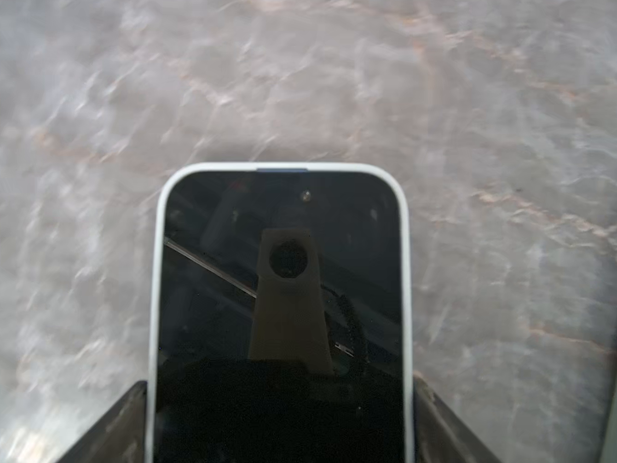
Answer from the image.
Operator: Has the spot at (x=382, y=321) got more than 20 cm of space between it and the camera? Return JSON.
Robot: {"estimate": false}
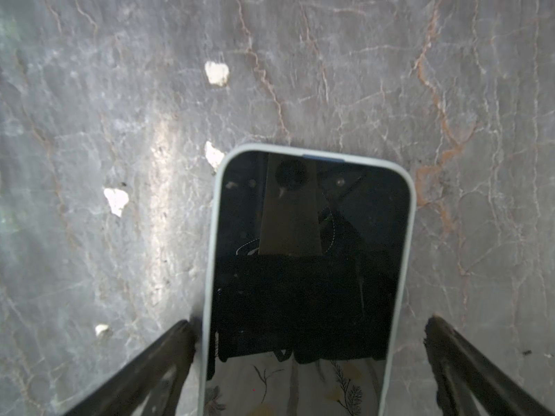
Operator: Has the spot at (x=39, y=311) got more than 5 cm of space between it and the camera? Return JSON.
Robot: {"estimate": true}
